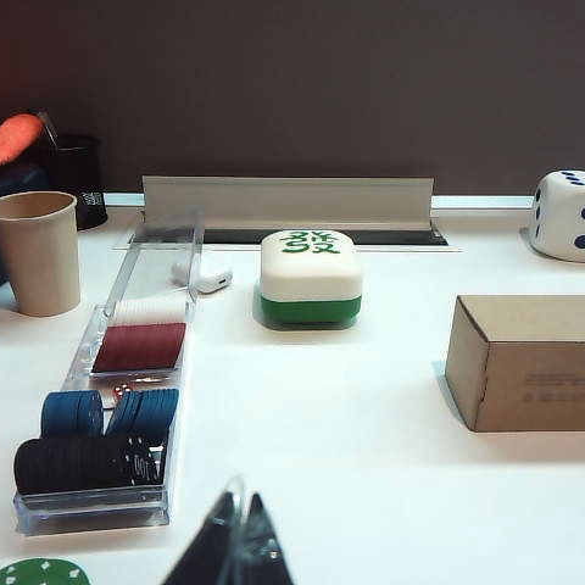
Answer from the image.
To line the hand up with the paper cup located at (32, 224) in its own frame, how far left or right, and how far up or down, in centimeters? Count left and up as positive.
20.1, -8.6
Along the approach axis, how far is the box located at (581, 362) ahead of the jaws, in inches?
8.4
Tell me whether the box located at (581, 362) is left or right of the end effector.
right
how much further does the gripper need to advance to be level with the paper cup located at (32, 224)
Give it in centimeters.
34.5
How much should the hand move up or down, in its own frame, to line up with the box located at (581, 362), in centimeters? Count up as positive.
-12.1
